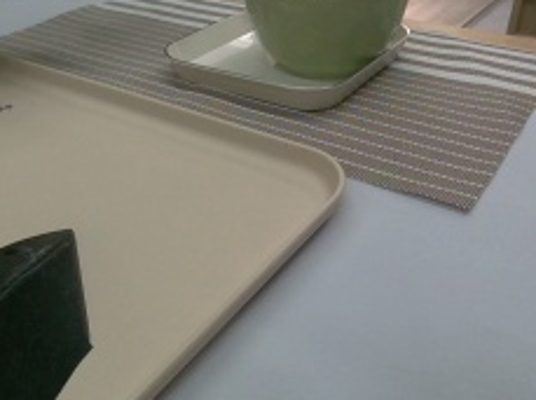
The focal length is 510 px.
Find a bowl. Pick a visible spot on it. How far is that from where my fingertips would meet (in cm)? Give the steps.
Where the fingertips would meet: pixel (343, 270), depth ≈ 11.2 cm
Bowl: pixel (326, 29), depth ≈ 32.3 cm
Forward = object depth - fingertip depth = 32.3 - 11.2 = 21.1 cm
Right of the fingertips ≈ 0.7 cm
Down from the fingertips ≈ -13.8 cm
Total distance = √(forward² + right² + down²) = √(21.1² + 0.7² + (-13.8)²) = 25.2 cm
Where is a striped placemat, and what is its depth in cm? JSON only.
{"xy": [420, 134], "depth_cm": 30.6}
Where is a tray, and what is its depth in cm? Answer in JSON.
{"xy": [5, 153], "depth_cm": 29.4}
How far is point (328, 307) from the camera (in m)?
0.203
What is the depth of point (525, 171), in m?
0.274
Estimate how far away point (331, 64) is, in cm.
34.6
